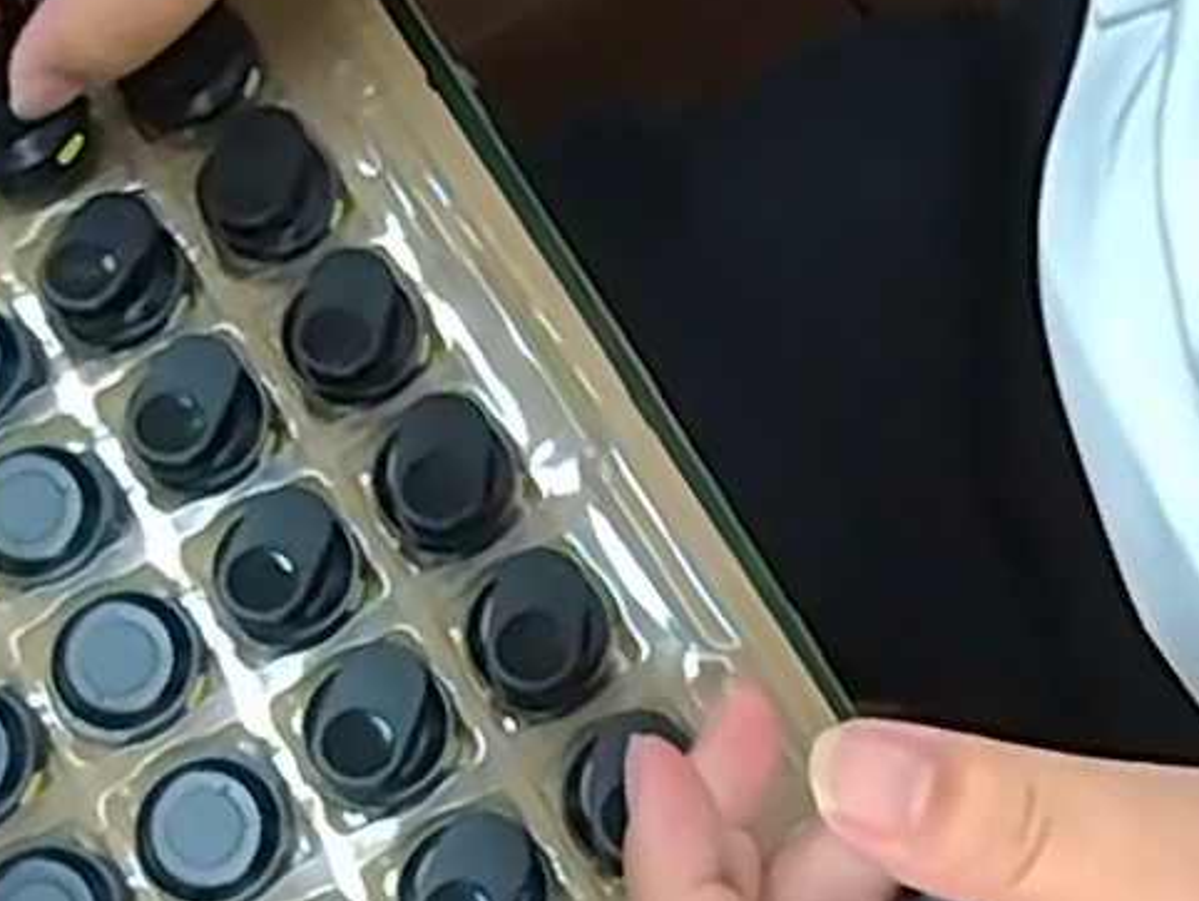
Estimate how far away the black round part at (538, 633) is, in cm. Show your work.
Opposite edges: (538, 547), (538, 718)
Physical span ≈ 3.3 cm
Apparent span = 718 - 547 = 171 px
Focal length ≈ 1580 px
Depth = focal length * physical span / apparent span = 1580 * 3.3 / 171 = 30.5 cm
